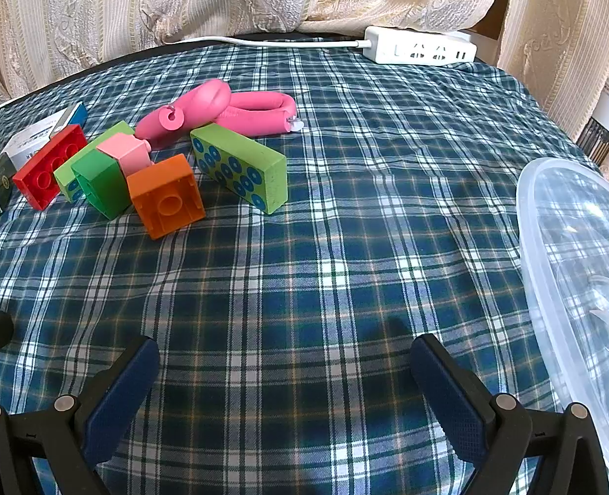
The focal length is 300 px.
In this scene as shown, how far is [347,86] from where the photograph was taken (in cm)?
25.7

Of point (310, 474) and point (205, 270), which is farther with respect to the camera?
point (205, 270)

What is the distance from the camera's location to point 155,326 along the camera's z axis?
4.56 inches

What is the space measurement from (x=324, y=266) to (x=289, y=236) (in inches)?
0.93

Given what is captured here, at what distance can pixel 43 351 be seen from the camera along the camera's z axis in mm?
100

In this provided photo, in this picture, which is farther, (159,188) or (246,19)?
(246,19)

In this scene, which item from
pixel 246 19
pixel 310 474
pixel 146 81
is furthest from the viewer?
pixel 246 19

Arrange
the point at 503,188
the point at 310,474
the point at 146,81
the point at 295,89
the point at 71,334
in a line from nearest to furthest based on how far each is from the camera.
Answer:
the point at 310,474
the point at 71,334
the point at 503,188
the point at 295,89
the point at 146,81

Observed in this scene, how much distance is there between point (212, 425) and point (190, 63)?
37.7 centimetres

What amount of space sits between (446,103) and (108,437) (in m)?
0.345

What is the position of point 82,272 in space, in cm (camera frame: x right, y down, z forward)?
(-11.7, 1.3, 12.8)

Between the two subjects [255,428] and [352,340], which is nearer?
[255,428]

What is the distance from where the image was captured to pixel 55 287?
0.121 meters

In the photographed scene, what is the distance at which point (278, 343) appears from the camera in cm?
11.6

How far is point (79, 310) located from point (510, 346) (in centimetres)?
20.8

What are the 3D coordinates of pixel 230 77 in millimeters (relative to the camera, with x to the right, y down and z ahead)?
(-73, -174, 269)

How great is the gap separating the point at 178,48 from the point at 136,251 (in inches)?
14.60

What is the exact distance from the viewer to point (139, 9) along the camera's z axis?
0.287m

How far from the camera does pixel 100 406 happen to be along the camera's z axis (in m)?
0.059

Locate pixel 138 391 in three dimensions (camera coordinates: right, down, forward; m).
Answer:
(-0.055, 0.049, 0.082)

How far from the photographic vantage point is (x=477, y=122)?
9.42 inches

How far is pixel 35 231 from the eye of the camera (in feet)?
0.470
